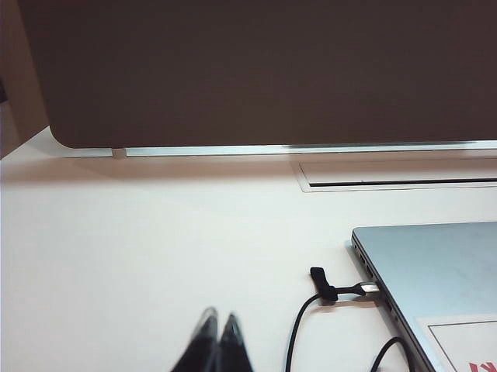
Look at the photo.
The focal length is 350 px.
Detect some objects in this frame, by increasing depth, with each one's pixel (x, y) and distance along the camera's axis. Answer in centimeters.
black cable: [410, 358], 26.9 cm
silver laptop: [438, 283], 31.7 cm
dark brown panel: [123, 73], 55.4 cm

